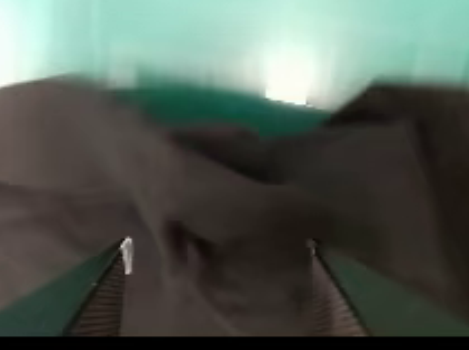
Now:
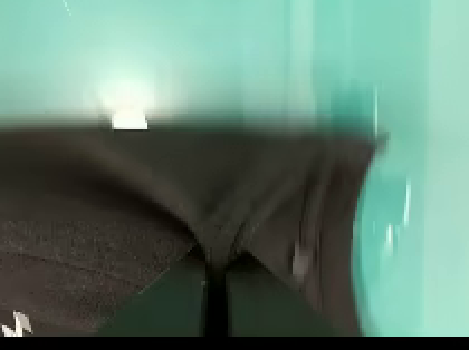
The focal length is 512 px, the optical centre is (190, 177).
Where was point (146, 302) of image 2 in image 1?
on the gripper
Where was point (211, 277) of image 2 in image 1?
on the gripper
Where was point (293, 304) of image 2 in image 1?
on the gripper
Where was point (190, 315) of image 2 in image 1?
on the gripper
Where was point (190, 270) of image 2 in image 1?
on the gripper
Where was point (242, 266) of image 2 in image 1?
on the gripper
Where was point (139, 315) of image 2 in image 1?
on the gripper
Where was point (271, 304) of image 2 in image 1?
on the gripper
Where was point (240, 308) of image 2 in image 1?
on the gripper
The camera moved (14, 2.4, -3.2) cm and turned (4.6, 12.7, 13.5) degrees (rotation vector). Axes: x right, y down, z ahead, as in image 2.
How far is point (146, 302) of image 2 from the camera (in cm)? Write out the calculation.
Match in image 1: it moves with the camera, so can't triangulate
Estimated depth: about 11.8 cm
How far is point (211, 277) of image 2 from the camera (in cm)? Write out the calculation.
Match in image 1: it moves with the camera, so can't triangulate
Estimated depth: about 14.3 cm
